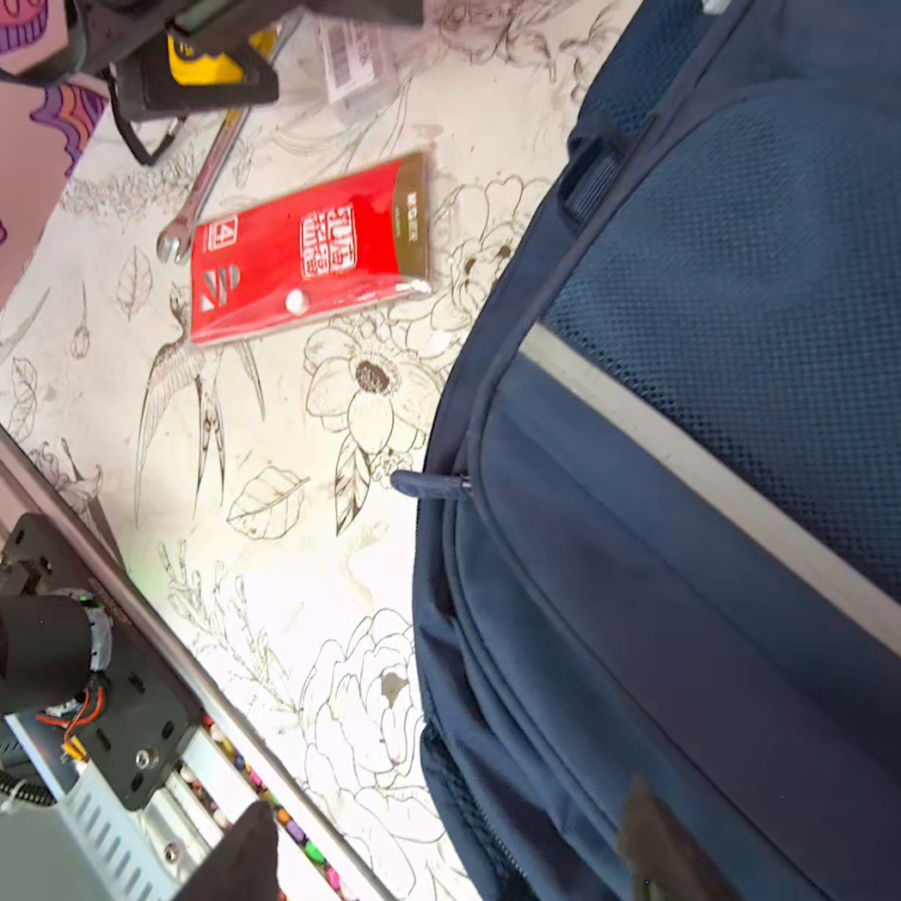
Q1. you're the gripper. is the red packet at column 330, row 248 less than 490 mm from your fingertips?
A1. Yes

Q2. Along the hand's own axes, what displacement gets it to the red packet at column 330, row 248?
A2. Left: 64 mm, up: 59 mm and forward: 296 mm

